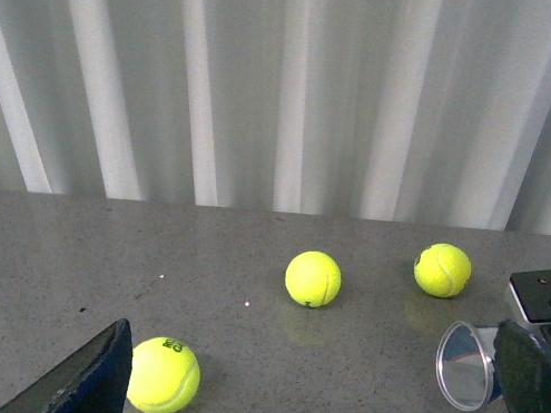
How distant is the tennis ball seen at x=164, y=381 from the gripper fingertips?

12.0 in

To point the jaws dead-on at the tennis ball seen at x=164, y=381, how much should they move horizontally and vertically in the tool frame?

left 3.8 in; down 8.6 in

